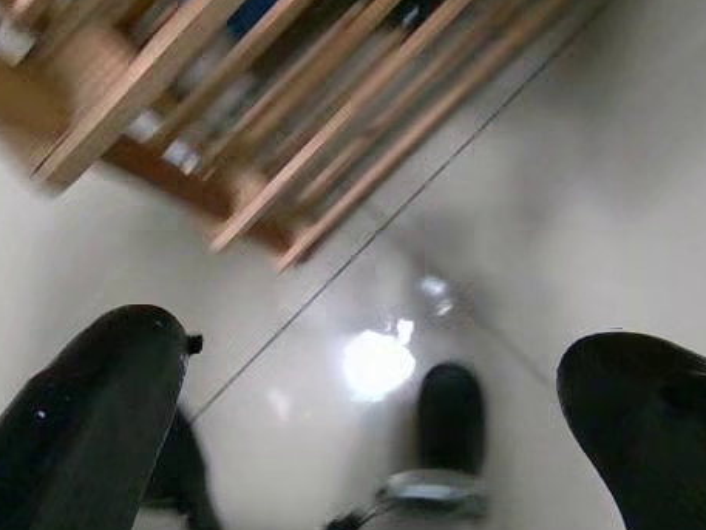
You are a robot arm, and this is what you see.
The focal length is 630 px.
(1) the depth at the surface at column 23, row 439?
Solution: 60 millimetres
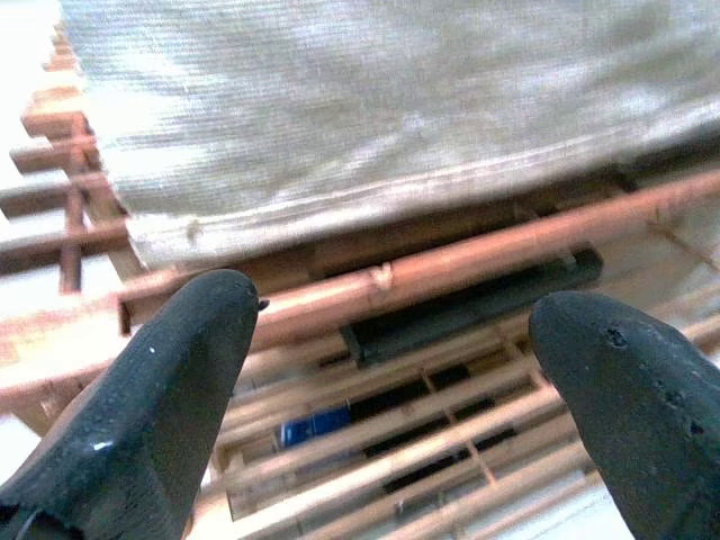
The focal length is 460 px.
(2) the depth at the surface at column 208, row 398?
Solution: 78 millimetres
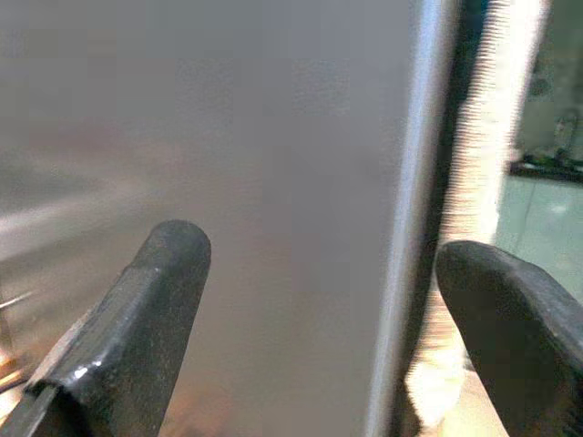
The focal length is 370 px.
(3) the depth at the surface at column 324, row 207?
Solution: 213 millimetres
